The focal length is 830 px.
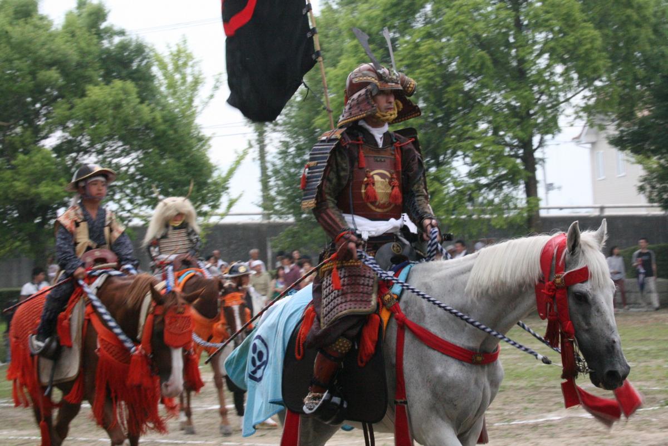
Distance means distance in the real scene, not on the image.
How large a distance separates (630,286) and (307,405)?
18.6 meters

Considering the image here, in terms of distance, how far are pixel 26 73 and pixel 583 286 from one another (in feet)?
57.5

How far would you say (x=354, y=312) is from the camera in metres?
4.76

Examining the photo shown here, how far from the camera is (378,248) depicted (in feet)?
17.0

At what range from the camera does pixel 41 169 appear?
18.6m

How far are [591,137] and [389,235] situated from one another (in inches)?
1766

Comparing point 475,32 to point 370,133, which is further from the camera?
point 475,32

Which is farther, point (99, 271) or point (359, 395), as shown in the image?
point (99, 271)

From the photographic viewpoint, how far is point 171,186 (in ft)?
68.9

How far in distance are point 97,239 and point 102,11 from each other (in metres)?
16.5

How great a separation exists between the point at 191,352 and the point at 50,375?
1.37 metres

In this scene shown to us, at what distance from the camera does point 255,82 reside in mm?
6297

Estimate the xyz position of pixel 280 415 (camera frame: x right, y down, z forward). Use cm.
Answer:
(-37, 133, 578)

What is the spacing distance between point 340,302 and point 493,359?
37.1 inches

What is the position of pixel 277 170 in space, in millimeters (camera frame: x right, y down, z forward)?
(-1825, -1708, 26938)

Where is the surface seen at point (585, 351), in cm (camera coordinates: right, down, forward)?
(128, 65, 424)

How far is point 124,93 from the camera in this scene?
20703mm

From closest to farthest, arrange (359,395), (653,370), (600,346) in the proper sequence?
(600,346) → (359,395) → (653,370)

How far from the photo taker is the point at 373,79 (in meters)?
5.11

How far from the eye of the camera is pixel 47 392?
7.30 meters

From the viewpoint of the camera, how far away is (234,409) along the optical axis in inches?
428

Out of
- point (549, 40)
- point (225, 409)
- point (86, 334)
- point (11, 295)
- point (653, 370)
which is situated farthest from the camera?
point (11, 295)

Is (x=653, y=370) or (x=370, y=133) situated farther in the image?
(x=653, y=370)
